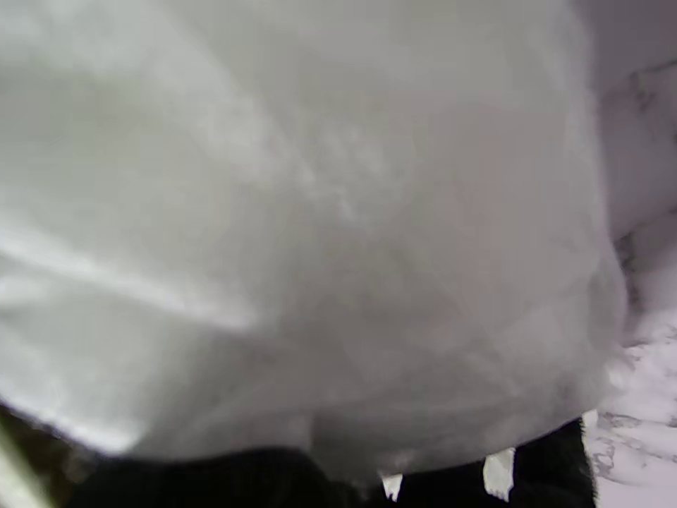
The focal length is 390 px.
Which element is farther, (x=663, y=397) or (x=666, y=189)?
(x=663, y=397)

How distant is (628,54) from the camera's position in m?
0.087

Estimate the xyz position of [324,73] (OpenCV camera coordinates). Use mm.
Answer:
(-3, -39, 84)

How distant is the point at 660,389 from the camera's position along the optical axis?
15.7 cm

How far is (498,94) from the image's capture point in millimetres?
84

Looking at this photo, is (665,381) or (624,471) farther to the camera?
(624,471)

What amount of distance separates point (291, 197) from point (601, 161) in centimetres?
7.9

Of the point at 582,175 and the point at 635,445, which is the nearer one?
the point at 582,175

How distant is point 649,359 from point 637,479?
0.415 feet

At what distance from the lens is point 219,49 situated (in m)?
0.082

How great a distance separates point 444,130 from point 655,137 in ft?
0.192

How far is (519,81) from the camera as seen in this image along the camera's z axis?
0.082m

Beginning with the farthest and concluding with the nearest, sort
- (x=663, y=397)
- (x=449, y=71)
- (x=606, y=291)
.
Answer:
(x=663, y=397), (x=606, y=291), (x=449, y=71)

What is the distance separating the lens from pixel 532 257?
0.099 m

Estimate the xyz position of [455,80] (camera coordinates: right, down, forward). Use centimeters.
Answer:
(2.5, -3.7, 8.3)

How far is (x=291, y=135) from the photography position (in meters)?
0.087

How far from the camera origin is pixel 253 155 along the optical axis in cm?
8.7

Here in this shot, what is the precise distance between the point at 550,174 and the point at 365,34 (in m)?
0.054

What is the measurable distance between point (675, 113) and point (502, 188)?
4.7cm

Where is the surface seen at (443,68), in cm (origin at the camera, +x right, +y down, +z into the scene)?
(2.2, -3.9, 8.2)

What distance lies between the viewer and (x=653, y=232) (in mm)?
112

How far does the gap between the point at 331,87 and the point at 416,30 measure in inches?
0.83

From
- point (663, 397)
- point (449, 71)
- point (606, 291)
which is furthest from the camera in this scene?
point (663, 397)
